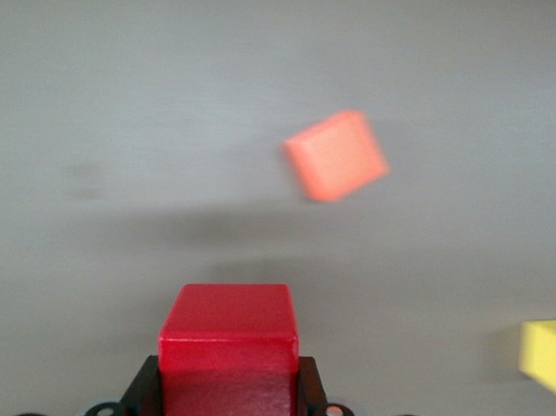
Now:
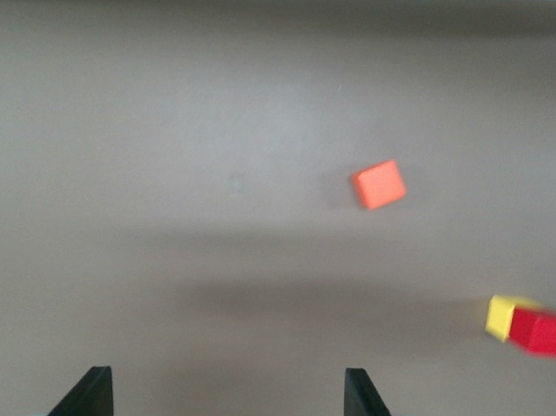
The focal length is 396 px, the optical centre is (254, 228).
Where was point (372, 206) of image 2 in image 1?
[326, 197]
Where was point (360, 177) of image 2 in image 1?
[299, 147]
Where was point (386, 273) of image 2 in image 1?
[359, 303]
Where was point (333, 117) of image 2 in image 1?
[240, 43]
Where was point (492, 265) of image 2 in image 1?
[524, 272]
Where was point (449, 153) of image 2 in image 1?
[446, 92]
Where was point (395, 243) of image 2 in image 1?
[369, 254]
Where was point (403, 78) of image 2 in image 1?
out of view
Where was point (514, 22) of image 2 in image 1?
out of view
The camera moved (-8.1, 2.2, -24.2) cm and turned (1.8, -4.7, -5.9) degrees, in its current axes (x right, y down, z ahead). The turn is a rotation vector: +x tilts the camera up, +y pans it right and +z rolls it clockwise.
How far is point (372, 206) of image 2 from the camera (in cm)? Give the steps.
In image 1: (326, 197)
Lens distortion: small
Without the rotation = (326, 197) rotated by (-1.8, 4.7, 5.9) degrees = (362, 218)
Shift in y = 218 − 206 = 12 px
Pixels from centre = 218 − 228 = -10 px
Depth = (focal length × move down − pixels from centre × move ahead) ÷ shift = (396 × 2.2 − (-10) × (-24.2)) ÷ 12 = (871.2 − 242) ÷ 12 = 629.2 ÷ 12 = 52.4 cm
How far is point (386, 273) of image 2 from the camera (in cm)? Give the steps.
In image 1: (359, 303)
Lens distortion: small
Without the rotation = (359, 303) rotated by (-1.8, 4.7, 5.9) degrees = (386, 330)
Shift in y = 330 − 273 = 57 px
Pixels from centre = 330 − 228 = 102 px
Depth = (focal length × move down − pixels from centre × move ahead) ÷ shift = (396 × 2.2 − 102 × (-24.2)) ÷ 57 = (871.2 − (-2468.4)) ÷ 57 = 3339.6 ÷ 57 = 58.6 cm
